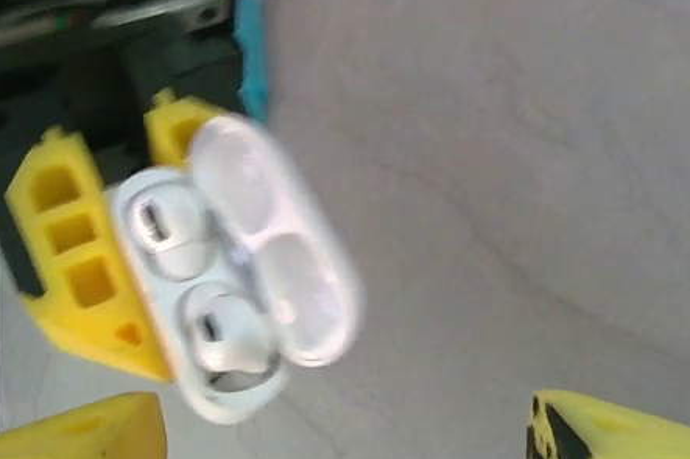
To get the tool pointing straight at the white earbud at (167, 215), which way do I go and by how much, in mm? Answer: Correction is 38mm left and 10mm up.
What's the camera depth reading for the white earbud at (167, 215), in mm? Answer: About 131mm from the camera.
